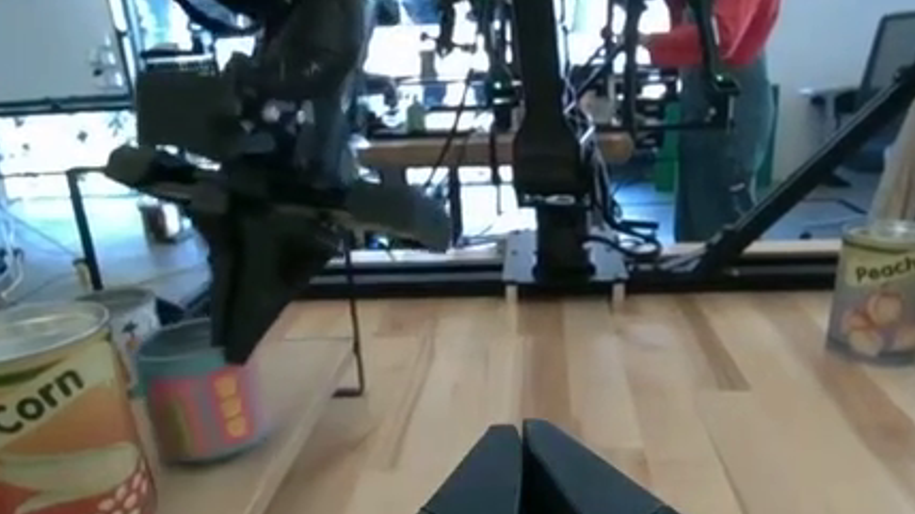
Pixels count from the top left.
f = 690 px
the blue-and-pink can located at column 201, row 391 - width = 55 mm
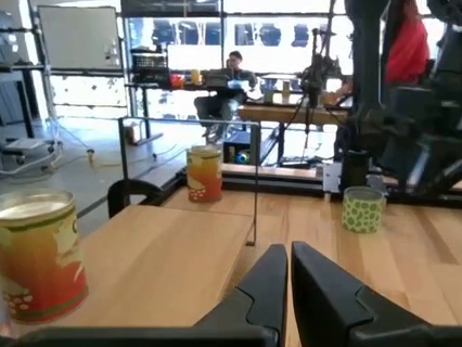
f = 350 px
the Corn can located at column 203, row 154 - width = 64 mm
